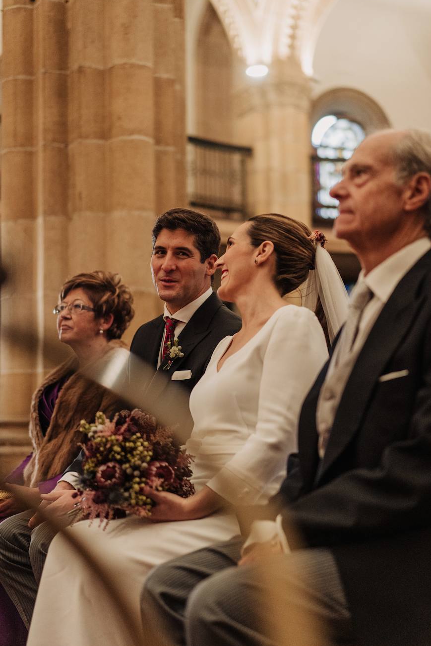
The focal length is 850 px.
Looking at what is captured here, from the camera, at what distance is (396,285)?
2190mm

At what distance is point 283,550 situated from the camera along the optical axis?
214 centimetres

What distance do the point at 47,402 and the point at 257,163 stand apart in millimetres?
11530

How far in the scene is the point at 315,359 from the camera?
264 cm

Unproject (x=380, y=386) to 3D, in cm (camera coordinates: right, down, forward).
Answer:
(40, 16, 207)

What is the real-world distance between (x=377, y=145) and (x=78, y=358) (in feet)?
4.13

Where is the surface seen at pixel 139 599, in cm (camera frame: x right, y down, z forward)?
(-22, 80, 245)

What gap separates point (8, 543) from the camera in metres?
3.39

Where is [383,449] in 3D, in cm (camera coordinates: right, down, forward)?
(41, 31, 206)

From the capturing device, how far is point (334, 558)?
2.02 meters

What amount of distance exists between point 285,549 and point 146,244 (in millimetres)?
4044

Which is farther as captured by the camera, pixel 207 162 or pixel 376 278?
pixel 207 162

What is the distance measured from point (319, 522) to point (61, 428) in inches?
76.1

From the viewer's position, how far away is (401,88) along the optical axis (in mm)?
17817

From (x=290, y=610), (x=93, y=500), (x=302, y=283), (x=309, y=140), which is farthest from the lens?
(x=309, y=140)

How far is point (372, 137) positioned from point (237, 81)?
13.8m

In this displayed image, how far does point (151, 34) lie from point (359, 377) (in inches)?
182

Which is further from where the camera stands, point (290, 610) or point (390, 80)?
point (390, 80)

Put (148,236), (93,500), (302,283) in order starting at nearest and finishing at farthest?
(93,500) → (302,283) → (148,236)

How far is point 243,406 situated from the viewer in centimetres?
276

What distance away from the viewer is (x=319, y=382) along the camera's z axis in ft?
7.68

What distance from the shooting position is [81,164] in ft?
19.9

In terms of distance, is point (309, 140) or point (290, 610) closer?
point (290, 610)
